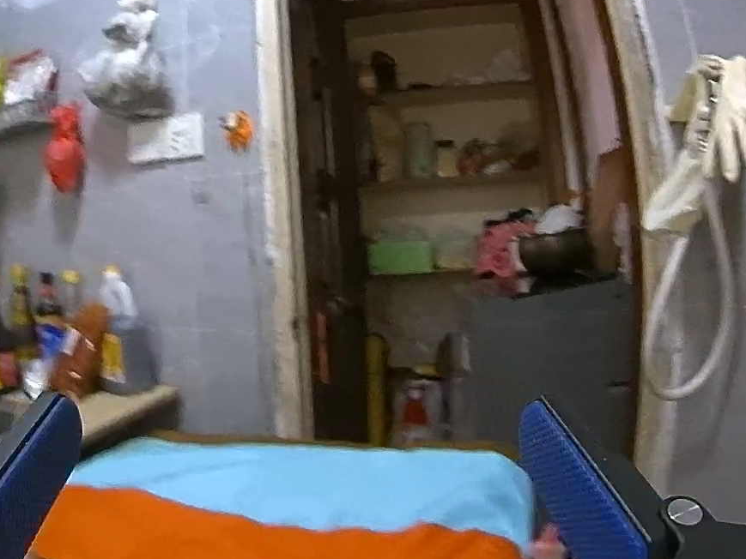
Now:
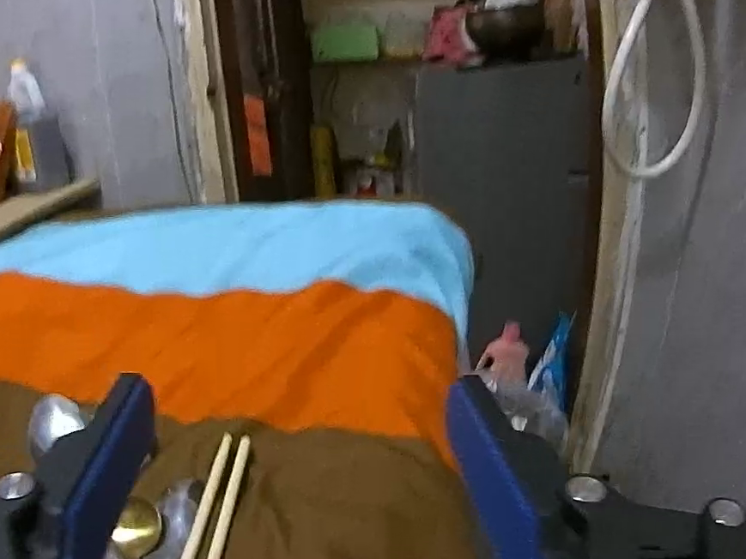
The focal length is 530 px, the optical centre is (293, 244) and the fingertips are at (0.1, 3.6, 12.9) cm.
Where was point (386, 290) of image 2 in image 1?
[474, 530]
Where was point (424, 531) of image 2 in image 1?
out of view
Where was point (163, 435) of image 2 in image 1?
out of view
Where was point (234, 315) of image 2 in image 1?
[354, 550]
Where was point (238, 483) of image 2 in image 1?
out of view
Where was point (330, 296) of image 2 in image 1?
[431, 536]
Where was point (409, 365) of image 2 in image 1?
out of view
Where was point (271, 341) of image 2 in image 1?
out of view
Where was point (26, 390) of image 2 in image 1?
out of view
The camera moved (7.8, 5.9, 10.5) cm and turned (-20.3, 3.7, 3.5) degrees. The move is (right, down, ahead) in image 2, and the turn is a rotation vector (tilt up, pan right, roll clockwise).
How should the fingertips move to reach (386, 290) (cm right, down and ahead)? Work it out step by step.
In image 1: (474, 530)
Lens distortion: too large to triangulate
Depth by eye ~ 39.0 cm
Right of the camera = (x - centre x) * depth / focal length = (386 - 293) * 39.0 / 530 = 6.8 cm
Down from the camera = (y - centre y) * depth / focal length = (290 - 244) * 39.0 / 530 = 3.4 cm
From the fingertips = (right, down, depth) - fingertips = (6.8, 3.4, 39.0) - (0.1, 3.6, 12.9) = (6.7, -0.2, 26.1) cm
Would closing now pinch that exact spot? no
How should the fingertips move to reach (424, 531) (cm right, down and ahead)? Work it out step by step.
In image 1: out of view, so can't triangulate
Depth by eye ~ 19.1 cm
Right of the camera ~ 5.4 cm
Down from the camera ~ 11.9 cm
From the fingertips = (right, down, depth) - fingertips = (5.4, 11.9, 19.1) - (0.1, 3.6, 12.9) = (5.3, 8.3, 6.2) cm
Would closing now pinch that exact spot? no
